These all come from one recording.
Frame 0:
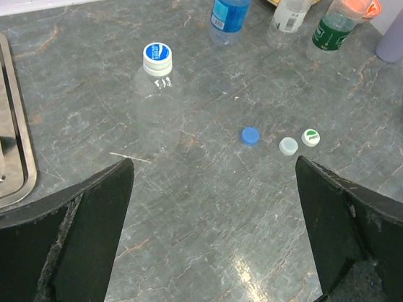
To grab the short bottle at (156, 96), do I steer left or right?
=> left
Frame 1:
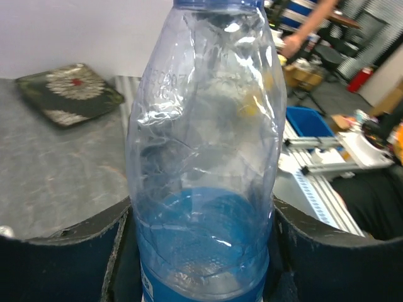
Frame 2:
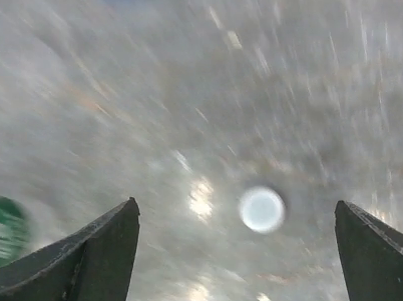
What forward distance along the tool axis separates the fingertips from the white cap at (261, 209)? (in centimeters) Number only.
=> 8.0
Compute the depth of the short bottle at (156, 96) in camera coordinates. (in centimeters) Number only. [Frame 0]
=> 33.0
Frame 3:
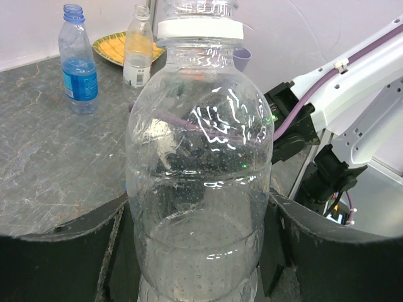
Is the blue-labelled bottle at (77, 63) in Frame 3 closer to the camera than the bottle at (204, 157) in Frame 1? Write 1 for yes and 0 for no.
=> 0
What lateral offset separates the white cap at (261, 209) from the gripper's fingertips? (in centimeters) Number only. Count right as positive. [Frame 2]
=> 1.8
